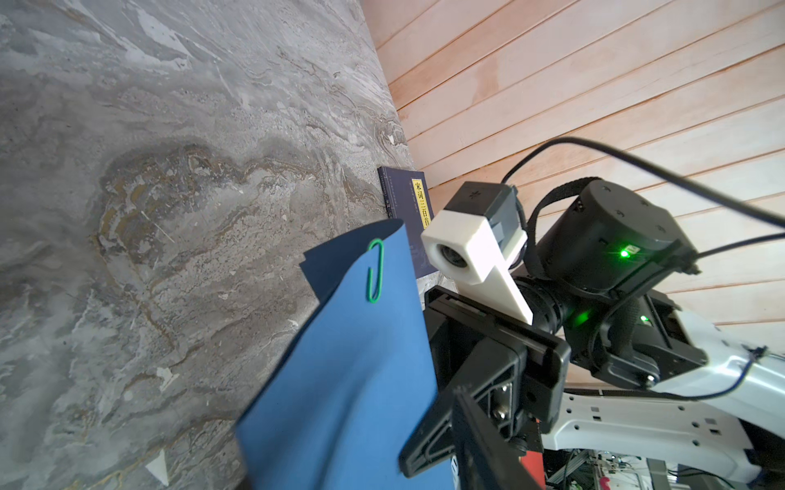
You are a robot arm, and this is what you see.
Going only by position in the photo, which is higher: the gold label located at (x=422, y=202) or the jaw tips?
the gold label located at (x=422, y=202)
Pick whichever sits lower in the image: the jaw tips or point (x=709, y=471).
point (x=709, y=471)
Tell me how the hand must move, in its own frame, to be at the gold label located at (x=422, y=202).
7.0cm to the right; 7.0cm down; 43.9cm forward
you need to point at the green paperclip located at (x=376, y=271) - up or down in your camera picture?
up
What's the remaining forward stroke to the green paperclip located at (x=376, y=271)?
3.2cm
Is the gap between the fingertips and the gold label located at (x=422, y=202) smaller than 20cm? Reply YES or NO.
NO
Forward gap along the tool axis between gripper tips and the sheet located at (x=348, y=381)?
1.4cm
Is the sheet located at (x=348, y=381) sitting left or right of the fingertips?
left
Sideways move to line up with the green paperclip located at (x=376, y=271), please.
0.4cm to the left
